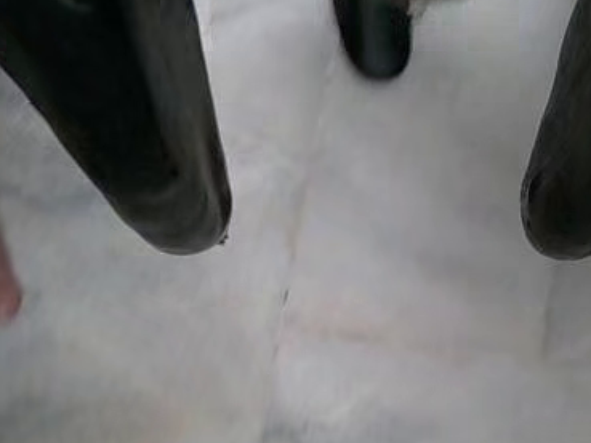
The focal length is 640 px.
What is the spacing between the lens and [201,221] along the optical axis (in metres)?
0.095

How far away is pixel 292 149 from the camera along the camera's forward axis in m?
0.623

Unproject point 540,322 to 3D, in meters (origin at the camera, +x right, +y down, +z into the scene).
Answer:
(0.252, 0.102, 0.629)

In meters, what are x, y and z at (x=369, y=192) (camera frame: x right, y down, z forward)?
(0.072, -0.028, 0.621)

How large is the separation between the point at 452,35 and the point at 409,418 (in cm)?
37.8

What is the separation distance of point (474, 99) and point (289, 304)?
26.8cm

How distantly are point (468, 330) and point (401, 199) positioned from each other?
5.86 inches

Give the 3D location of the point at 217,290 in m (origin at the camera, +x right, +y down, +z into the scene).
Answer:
(-0.074, 0.067, 0.628)

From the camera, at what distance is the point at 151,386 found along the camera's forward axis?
0.627 metres

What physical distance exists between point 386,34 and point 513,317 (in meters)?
0.300

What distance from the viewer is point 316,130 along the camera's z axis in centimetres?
62.3

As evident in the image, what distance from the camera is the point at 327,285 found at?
627mm

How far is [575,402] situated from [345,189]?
0.328 m

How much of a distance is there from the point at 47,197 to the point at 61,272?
71 millimetres

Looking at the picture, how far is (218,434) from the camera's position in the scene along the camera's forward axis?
2.062 ft

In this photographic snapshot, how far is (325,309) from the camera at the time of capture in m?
0.628

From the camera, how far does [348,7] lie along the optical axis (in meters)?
0.581

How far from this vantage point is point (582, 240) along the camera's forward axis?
9.0cm
